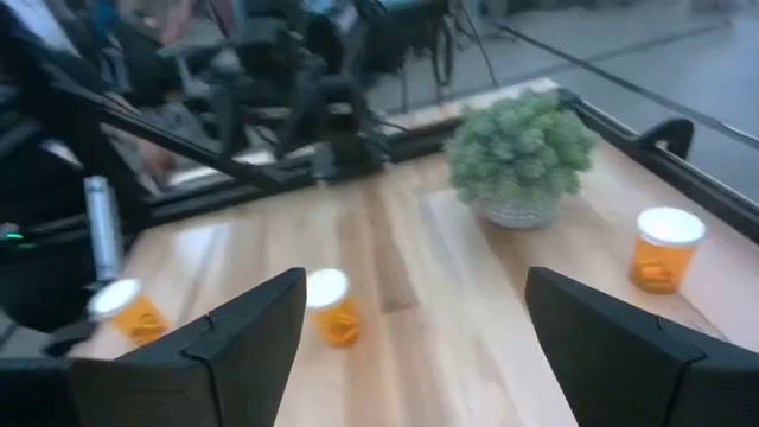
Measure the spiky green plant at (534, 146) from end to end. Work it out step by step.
Real size ≈ 14.7 cm
Edges: (449, 165), (594, 133)
Size in the image = √((594 - 449)² + (165 - 133)²) = 148 px
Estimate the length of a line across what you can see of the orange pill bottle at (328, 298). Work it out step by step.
Real size ≈ 7.6 cm
Edges: (321, 271), (342, 345)
Size in the image = √((342 - 321)² + (345 - 271)²) = 77 px
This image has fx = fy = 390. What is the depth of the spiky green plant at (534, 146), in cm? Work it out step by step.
Distance from the camera = focal length × real size / size in the image = 390 × 14.7 / 148 = 38.7 cm
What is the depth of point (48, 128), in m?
0.512
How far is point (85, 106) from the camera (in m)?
0.508
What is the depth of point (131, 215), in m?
0.607
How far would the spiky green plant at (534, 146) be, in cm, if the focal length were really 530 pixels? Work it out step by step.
Distance from the camera = focal length × real size / size in the image = 530 × 14.7 / 148 = 52.6 cm
